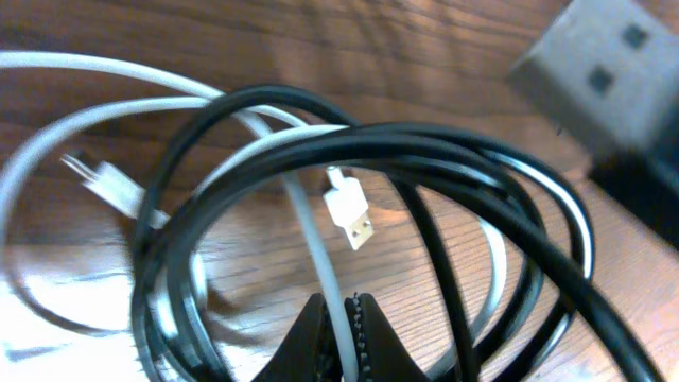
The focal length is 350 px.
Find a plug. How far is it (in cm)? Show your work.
Location: (345, 196)
Edge pixels: (330, 213), (365, 199)
Apparent size = sqrt((365 - 330)^2 + (213 - 199)^2) = 38 px
True size: about 1.5 cm
Distance from the camera = focal length * true size / apparent size = 350 * 1.5 / 38 = 13.8 cm
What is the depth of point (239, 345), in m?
0.125
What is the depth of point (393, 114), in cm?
13.5
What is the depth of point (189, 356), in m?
0.102
